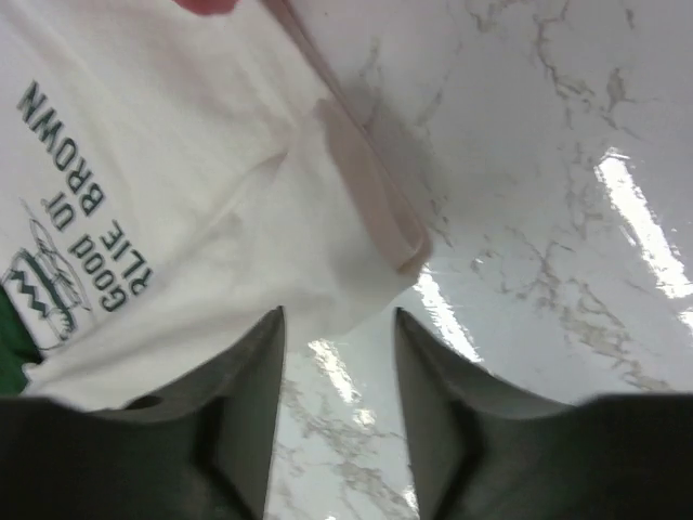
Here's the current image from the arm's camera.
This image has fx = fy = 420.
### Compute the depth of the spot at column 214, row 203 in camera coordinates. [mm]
241 mm from the camera.

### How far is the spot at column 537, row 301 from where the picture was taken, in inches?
I'd say 7.0 in.

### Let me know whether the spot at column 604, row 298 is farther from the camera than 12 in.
No.

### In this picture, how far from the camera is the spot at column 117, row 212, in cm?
The camera is 28.0 cm from the spot at column 117, row 212.

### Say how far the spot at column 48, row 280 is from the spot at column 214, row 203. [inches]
They're about 7.9 in apart.

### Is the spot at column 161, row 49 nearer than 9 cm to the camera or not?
No.

